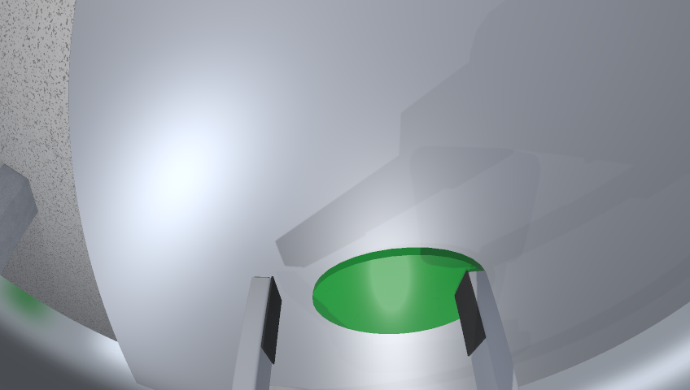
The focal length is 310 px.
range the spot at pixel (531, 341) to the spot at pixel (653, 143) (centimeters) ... 23.2
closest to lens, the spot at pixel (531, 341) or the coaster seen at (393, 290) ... coaster seen at (393, 290)
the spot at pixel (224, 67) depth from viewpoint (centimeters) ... 7.7
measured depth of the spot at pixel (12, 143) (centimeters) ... 83.3
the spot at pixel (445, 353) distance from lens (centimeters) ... 24.5
